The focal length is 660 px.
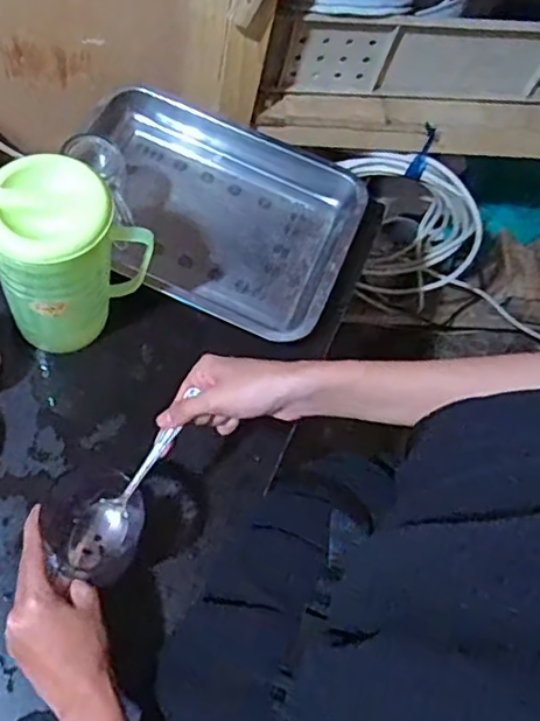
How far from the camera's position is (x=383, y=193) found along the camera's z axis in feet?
4.722

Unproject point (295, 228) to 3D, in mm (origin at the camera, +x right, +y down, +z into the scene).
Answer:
(28, -167, 800)

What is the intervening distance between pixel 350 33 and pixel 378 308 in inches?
26.50

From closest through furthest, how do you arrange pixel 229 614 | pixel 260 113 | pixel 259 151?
pixel 229 614 < pixel 259 151 < pixel 260 113

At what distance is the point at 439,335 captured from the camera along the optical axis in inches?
64.88

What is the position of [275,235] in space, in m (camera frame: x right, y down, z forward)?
(0.004, -0.157, 0.791)

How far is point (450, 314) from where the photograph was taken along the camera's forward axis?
5.019 feet

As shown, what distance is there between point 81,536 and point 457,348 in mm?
1318

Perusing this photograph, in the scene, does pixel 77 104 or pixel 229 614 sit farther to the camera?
pixel 77 104

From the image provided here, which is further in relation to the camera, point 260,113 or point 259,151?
point 260,113

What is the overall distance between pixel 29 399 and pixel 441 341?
1198 millimetres

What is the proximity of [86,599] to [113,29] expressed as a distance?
63.9cm

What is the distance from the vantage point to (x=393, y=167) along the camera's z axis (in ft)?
3.438

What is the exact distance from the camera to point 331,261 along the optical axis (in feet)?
2.467

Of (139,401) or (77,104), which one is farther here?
(77,104)

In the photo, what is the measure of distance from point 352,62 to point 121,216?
0.456 metres

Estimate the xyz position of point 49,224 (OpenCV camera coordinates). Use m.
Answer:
(-0.180, -0.112, 0.504)

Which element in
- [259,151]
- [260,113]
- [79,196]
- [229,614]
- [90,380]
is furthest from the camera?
[260,113]

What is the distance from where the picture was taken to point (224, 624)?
1.511ft

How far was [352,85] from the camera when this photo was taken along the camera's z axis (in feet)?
3.109

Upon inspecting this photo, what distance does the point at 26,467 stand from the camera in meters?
0.621

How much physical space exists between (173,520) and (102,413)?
128 mm

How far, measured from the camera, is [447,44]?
2.951 feet
